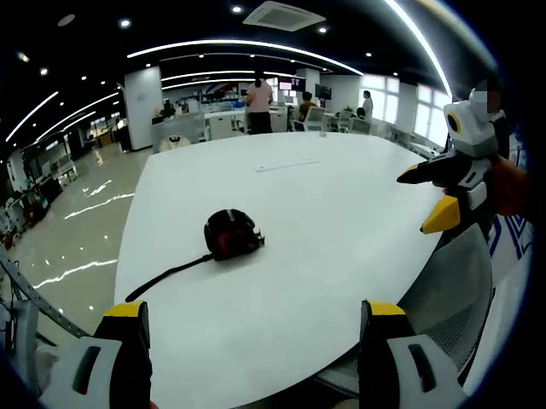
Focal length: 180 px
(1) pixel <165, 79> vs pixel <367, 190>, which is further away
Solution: Pixel <165, 79> lies farther out.
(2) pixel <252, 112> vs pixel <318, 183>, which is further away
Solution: Pixel <252, 112> lies farther out.
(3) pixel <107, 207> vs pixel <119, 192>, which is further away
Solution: Pixel <119, 192> lies farther out.
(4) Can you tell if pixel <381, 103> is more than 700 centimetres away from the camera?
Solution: No.
